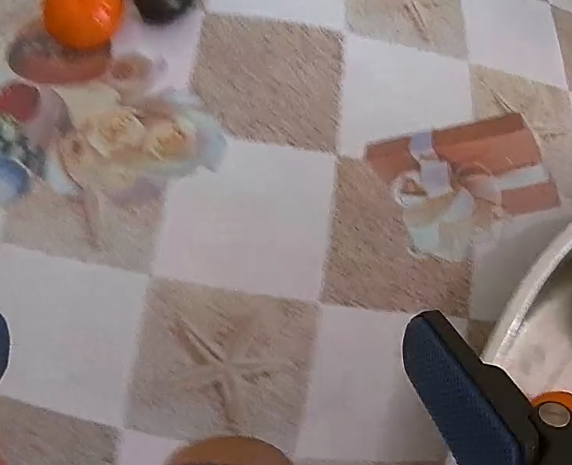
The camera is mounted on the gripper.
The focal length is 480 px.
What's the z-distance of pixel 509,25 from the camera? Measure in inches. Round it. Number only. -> 9
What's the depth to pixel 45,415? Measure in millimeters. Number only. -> 160
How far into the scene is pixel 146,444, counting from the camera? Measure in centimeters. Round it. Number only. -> 16
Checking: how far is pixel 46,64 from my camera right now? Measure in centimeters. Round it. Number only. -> 19
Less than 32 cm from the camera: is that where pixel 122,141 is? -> Yep
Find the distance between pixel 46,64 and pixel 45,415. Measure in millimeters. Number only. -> 154
